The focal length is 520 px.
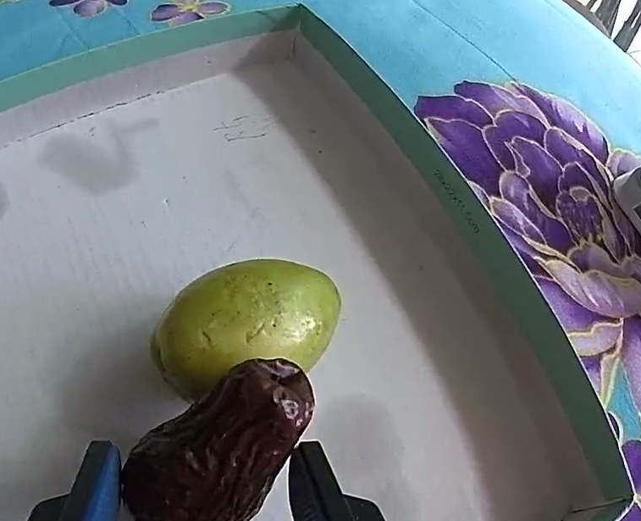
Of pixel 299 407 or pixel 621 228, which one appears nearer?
pixel 299 407

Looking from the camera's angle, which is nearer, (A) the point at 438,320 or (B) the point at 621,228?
(A) the point at 438,320

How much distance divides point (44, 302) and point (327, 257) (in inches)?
3.91

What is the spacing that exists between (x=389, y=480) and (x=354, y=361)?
1.56 inches

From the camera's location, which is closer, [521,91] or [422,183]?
[422,183]

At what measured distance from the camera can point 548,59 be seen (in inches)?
10.90

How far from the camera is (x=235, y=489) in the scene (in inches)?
4.09

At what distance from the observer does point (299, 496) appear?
10.6cm

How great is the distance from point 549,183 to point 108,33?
0.23m

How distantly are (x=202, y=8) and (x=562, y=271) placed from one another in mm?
223

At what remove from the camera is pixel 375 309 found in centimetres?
17.6

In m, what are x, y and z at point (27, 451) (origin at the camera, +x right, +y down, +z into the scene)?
(-0.087, 0.057, 0.131)

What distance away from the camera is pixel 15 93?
178 mm

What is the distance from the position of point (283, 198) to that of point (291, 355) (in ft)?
0.26

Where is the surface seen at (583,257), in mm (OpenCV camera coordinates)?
(117, -4, 208)

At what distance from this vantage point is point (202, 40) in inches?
8.23

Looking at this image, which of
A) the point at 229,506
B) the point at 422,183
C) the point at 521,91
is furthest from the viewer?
the point at 521,91

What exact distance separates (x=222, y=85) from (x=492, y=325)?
0.15m

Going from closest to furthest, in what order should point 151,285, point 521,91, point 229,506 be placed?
point 229,506 → point 151,285 → point 521,91

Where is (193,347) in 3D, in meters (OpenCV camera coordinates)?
(-0.031, 0.022, 0.125)

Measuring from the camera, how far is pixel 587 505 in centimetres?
14.4

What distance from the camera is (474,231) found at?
177 mm

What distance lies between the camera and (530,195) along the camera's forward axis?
0.711 ft
